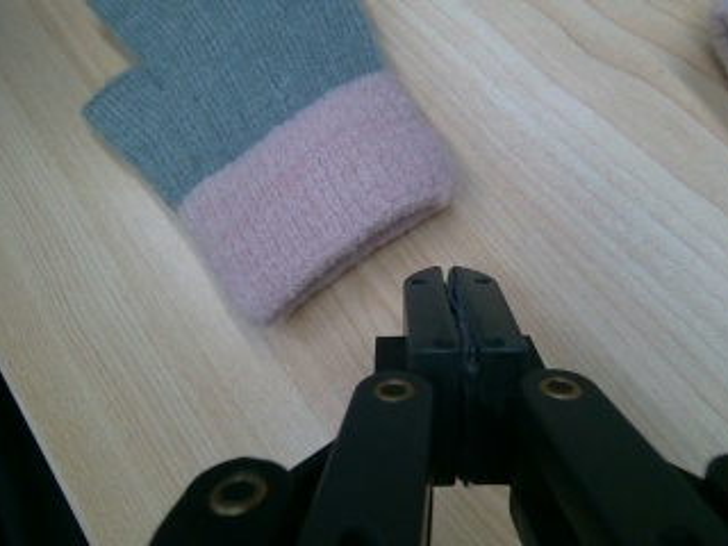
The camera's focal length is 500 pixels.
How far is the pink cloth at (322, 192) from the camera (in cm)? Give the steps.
True size ≈ 7.8 cm
Edges: (213, 266), (424, 124)
Size in the image = sqrt((424 - 213)^2 + (266 - 124)^2) = 254 px
Distance = focal length * true size / size in the image = 500 * 7.8 / 254 = 15.4 cm
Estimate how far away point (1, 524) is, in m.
0.178
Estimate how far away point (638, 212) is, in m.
0.153
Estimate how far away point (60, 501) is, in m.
0.171
